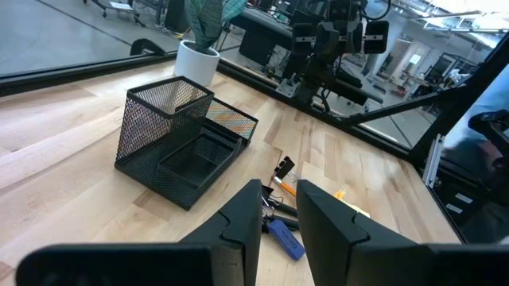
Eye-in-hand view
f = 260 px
Q: Where is the small blue eraser vertically relative to where my hand is pointing, in the wrist camera image? No need to be exact.
A: Down: 14 centimeters
Q: From the fingertips, how far forward (along the gripper axis) is the organizer @ (186, 133)? No need to be exact.
A: Roughly 22 centimeters
Q: Where does the organizer @ (186, 133) sit laterally compared with the fingertips? No need to be exact.
A: Left: 10 centimeters
Q: How far does the hand need to go straight ahead to be even with the small blue eraser? No need to be exact.
A: Roughly 15 centimeters
